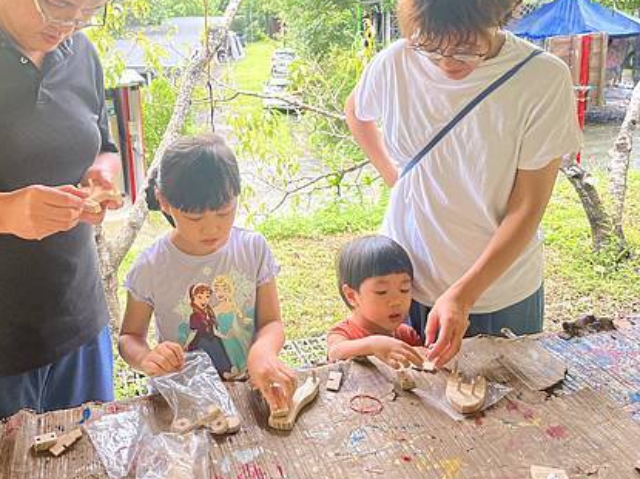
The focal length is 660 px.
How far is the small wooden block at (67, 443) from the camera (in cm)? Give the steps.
Edges: (50, 454), (80, 428)
Real span ≈ 6.3 cm
Span in pixels = √((80 − 50)² + (454 − 428)²) = 40 px
Depth = focal length × real span / span in pixels = 660 × 6.3 / 40 = 104.0 cm
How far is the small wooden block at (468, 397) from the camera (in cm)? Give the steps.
Edges: (444, 395), (486, 395)
Real span ≈ 7.0 cm
Span in pixels = 486 − 444 = 42 px
Depth = focal length × real span / span in pixels = 660 × 7.0 / 42 = 110.0 cm
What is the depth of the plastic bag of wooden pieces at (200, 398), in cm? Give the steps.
Edges: (185, 353), (230, 434)
Real span ≈ 15.6 cm
Span in pixels = √((230 − 185)² + (434 − 353)²) = 93 px
Depth = focal length × real span / span in pixels = 660 × 15.6 / 93 = 110.7 cm
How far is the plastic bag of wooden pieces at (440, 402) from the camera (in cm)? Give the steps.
Edges: (413, 377), (509, 393)
Real span ≈ 16.6 cm
Span in pixels = √((509 − 413)² + (393 − 377)²) = 97 px
Depth = focal length × real span / span in pixels = 660 × 16.6 / 97 = 112.9 cm
